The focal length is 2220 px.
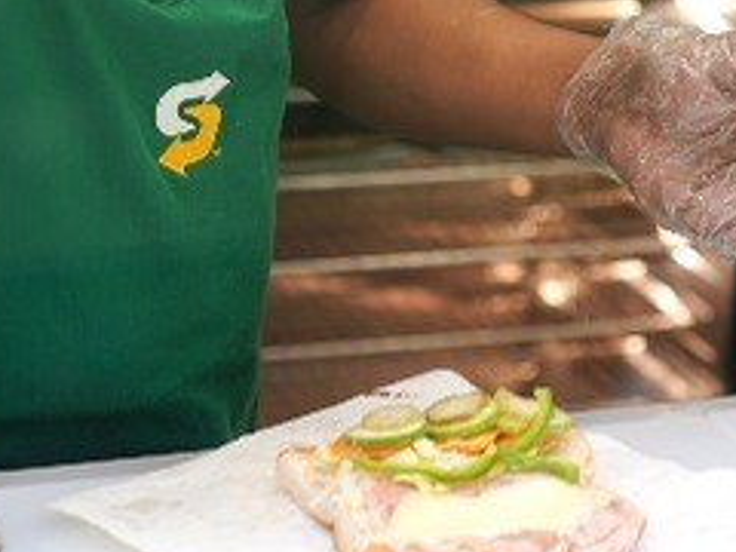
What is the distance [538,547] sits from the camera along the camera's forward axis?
1464 mm

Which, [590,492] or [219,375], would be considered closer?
[590,492]

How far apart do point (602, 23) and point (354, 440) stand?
1.43m

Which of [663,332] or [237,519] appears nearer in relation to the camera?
[237,519]

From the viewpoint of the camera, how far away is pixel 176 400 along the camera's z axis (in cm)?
178

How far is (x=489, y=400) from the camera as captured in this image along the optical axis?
1649 millimetres

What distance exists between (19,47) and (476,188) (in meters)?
1.72

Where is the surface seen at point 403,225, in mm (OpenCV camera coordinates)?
(51, -73, 3228)

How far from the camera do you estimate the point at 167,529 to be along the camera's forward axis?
60.9 inches

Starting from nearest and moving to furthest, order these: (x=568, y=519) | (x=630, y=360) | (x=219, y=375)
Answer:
(x=568, y=519)
(x=219, y=375)
(x=630, y=360)

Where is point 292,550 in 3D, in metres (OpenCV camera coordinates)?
(-0.05, 0.19, 1.51)

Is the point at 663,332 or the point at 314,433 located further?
the point at 663,332

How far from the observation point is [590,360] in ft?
11.2

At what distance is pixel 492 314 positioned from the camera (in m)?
3.32

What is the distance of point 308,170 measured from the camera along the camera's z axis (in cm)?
306

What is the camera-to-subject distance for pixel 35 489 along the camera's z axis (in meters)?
1.64

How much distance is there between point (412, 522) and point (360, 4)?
2.18ft

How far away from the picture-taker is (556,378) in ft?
10.9

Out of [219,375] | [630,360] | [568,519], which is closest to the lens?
[568,519]

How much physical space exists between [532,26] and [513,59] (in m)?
0.04

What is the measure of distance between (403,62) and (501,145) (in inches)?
4.6

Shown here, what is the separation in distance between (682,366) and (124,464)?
74.3 inches

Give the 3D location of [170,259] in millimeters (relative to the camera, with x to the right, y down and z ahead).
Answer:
(-153, -13, 1727)
